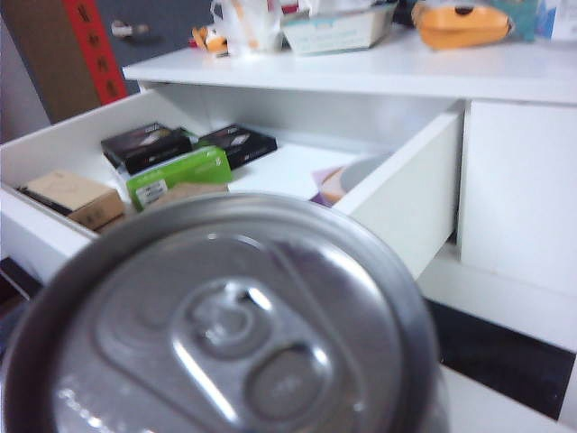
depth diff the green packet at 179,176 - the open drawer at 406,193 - 20.7 cm.
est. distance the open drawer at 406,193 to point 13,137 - 208.2 cm.
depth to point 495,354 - 50.6 cm.
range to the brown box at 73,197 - 48.9 cm.
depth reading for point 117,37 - 137.5 cm.
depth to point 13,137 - 188.0 cm.
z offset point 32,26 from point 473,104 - 134.8 cm.
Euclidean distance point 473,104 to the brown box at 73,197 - 44.7 cm.
